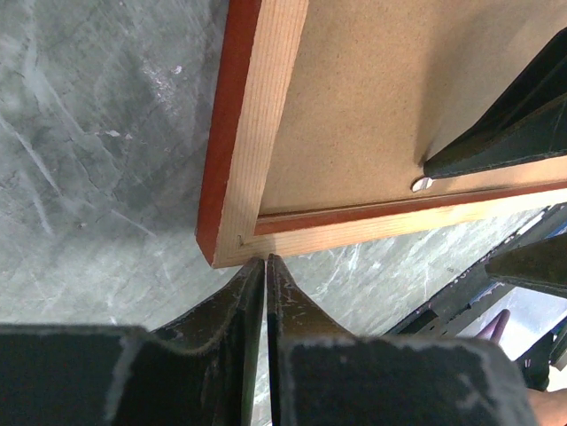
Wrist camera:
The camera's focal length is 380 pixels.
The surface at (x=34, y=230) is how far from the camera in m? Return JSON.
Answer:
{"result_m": 0.117}
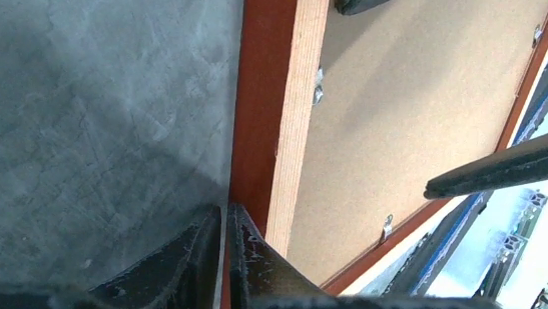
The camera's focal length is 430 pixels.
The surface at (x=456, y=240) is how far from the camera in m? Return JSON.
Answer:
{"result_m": 0.470}
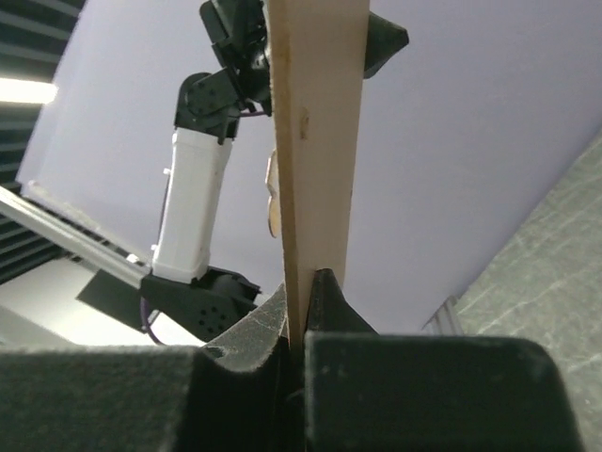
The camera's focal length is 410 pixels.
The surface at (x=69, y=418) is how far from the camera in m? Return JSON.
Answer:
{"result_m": 0.031}
